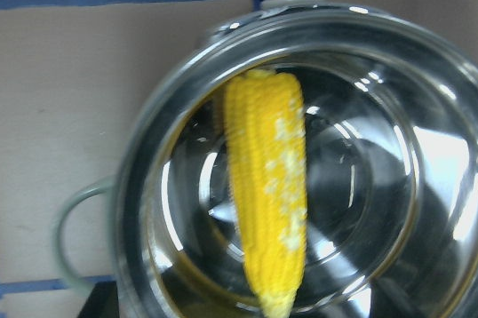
Should you shift left or right to be lined up with the corn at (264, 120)? Right
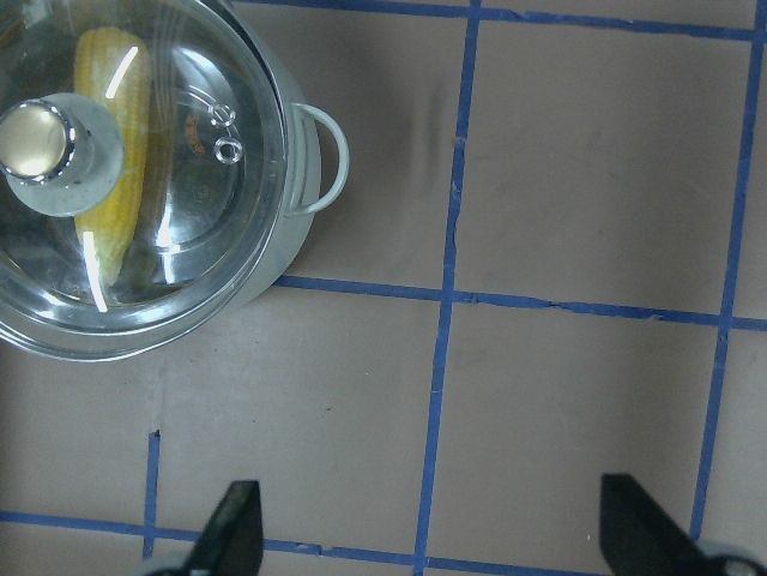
Should you shift left or right to be lined up with the corn? Left
